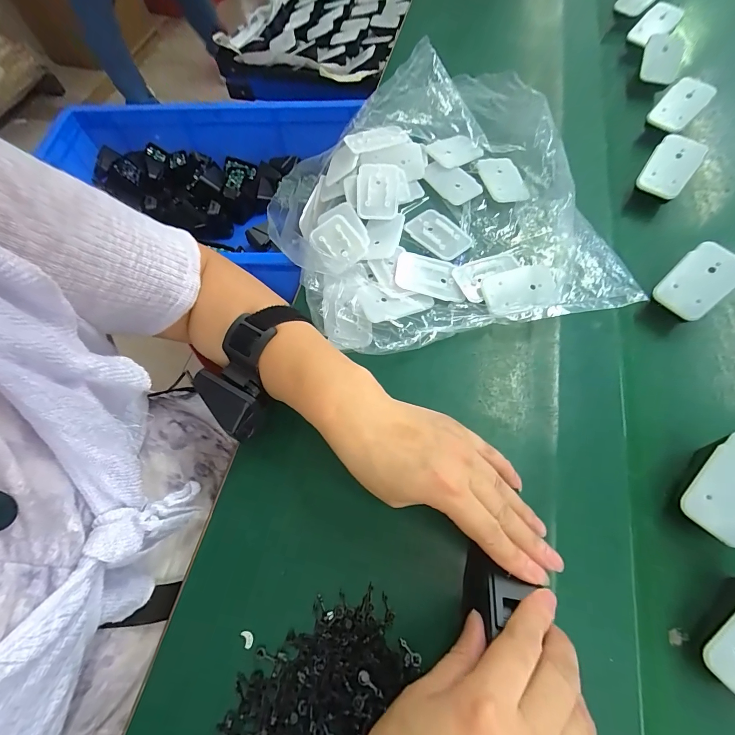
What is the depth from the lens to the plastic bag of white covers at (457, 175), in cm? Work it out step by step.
Edge pixels: (424, 37), (567, 314)
Actual size across the view ≈ 28.8 cm
Size in pixels = √((567 - 424)² + (314 - 37)²) = 312 px
Focal length ≈ 360 px
Distance = focal length × actual size / size in pixels = 360 × 28.8 / 312 = 33.2 cm
